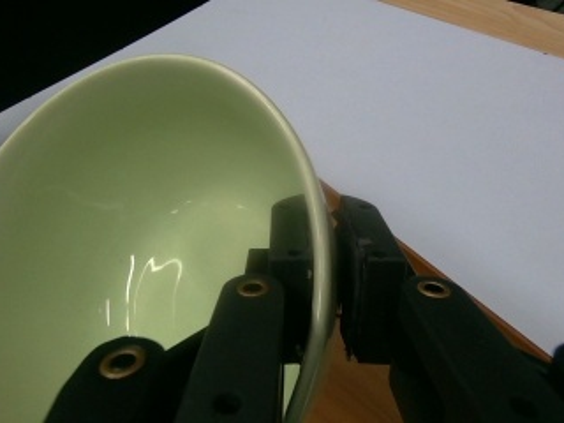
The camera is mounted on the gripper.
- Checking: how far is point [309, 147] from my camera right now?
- 315mm.
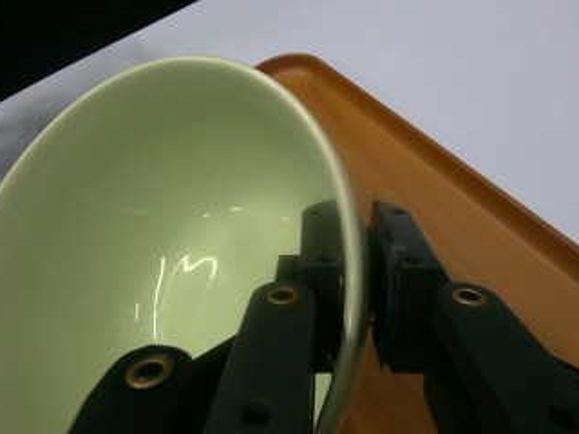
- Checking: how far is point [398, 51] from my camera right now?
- 289mm.
